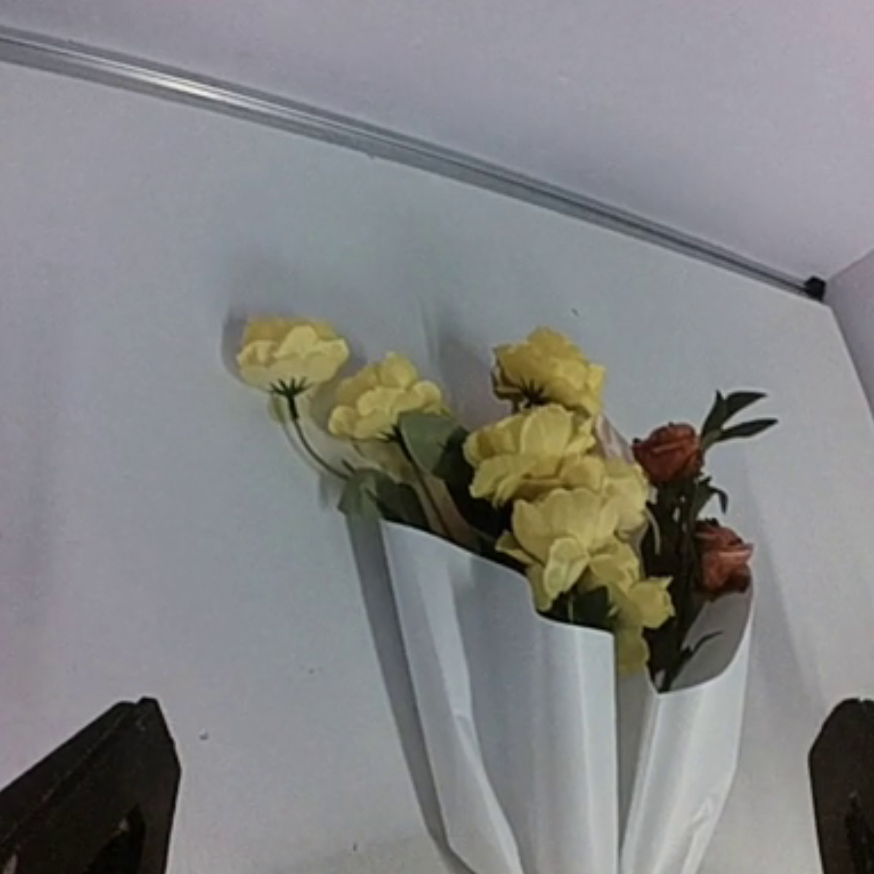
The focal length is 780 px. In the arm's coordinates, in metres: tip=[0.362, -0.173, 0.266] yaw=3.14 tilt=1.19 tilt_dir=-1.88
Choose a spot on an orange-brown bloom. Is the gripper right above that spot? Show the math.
Orange-brown bloom: pixel (722, 548)
Going straight down, the gripper lands at: (127, 787)
Error right in the image ~ 0.265 m
Error up in the image ~ 0.144 m
Image right, in the arm's axes = (cos(yaw), sin(yaw)) = (cos(3.14), sin(3.14)) = (-1.000, 0.002)
Image up, in the arm's axes = (-sin(yaw), cos(yaw)) = (-0.002, -1.000)
Move = error right * image right + error up * image up = 0.265 * (-1.000, 0.002) + 0.144 * (-0.002, -1.000) = (-0.265, -0.143) m
Goal = tip + move = (0.362, -0.173) + (-0.265, -0.143) = (0.097, -0.316) m
Distance to move = sqrt((-0.265)**2 + (-0.143)**2) = 0.301 m
Lined up (within 0.02 m)? 0.301 >= 0.02, so no
